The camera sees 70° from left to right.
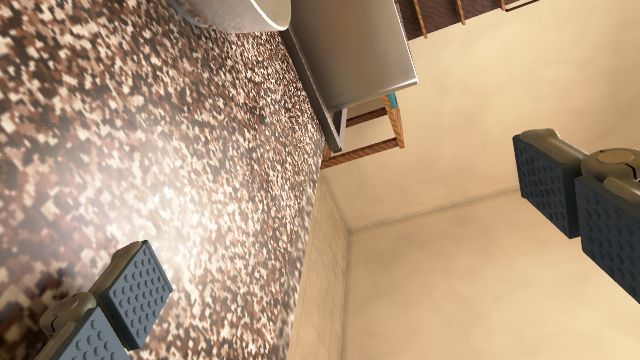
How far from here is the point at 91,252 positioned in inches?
7.04

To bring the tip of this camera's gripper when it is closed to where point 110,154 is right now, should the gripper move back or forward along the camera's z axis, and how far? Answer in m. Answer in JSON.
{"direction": "forward", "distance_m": 0.033}

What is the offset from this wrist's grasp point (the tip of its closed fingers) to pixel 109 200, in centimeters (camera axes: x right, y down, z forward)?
(-9.4, -0.5, 2.4)

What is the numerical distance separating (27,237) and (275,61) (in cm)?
35.6

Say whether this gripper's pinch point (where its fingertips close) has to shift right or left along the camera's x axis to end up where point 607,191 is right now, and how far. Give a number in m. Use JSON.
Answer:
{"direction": "right", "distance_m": 0.066}

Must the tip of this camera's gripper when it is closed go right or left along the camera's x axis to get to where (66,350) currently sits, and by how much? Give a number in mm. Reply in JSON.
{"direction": "left", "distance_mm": 71}

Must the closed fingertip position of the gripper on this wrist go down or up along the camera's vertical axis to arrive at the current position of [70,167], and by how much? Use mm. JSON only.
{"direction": "up", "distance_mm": 19}

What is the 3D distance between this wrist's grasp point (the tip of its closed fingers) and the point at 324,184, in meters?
3.887

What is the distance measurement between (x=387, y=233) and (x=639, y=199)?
4.089m

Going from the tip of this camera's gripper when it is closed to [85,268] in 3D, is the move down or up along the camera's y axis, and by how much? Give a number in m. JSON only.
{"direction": "down", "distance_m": 0.020}

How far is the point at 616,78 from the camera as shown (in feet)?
11.047

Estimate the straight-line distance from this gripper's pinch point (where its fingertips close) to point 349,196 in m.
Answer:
3.983

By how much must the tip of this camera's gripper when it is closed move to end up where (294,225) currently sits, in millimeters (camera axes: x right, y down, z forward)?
(-26, 25, 224)

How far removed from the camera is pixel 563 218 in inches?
5.34

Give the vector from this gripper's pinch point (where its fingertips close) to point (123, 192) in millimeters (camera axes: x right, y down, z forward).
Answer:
(-92, -8, 34)

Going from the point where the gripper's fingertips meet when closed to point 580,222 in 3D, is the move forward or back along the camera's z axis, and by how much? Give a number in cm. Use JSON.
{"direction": "back", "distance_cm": 4.6}

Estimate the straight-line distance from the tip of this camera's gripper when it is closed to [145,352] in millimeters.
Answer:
98

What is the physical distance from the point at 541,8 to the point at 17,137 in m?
3.609

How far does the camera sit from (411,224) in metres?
4.104

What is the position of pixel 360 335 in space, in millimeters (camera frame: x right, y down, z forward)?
(292, 1122, 3298)
